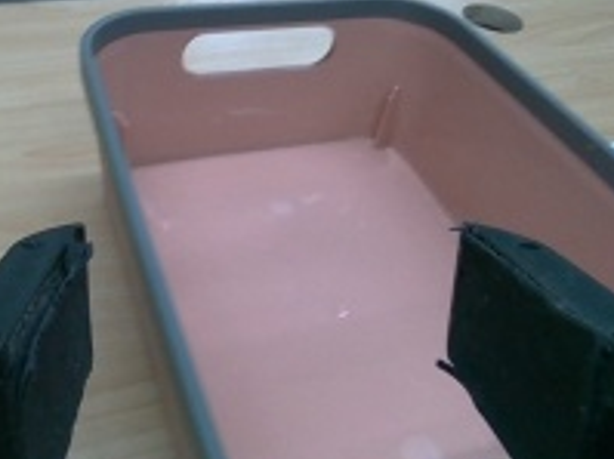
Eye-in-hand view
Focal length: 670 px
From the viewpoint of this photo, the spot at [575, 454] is 78 mm away.
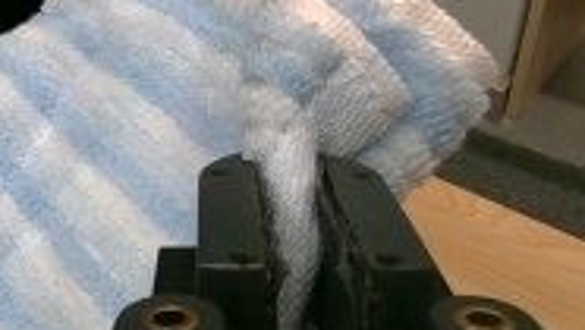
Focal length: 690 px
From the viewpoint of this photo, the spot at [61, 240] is 124 mm away.
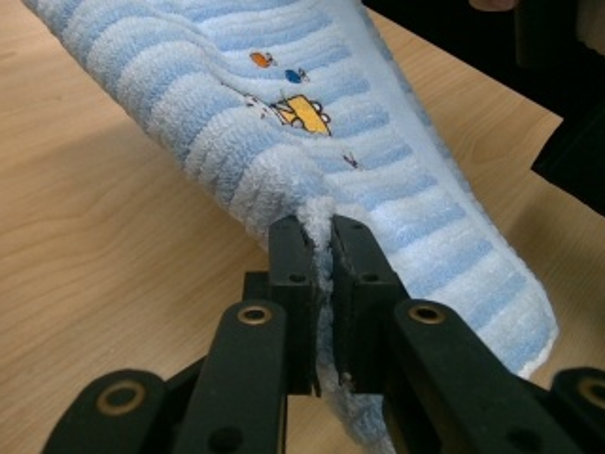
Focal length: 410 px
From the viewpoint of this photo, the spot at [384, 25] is 402 mm away.
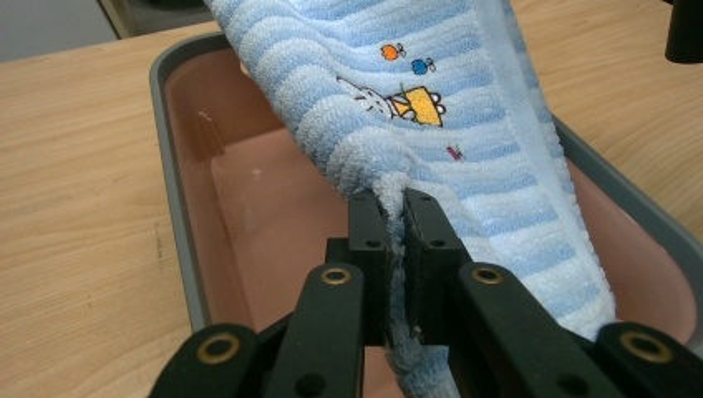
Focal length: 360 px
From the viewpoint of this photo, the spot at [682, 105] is 342 mm away.
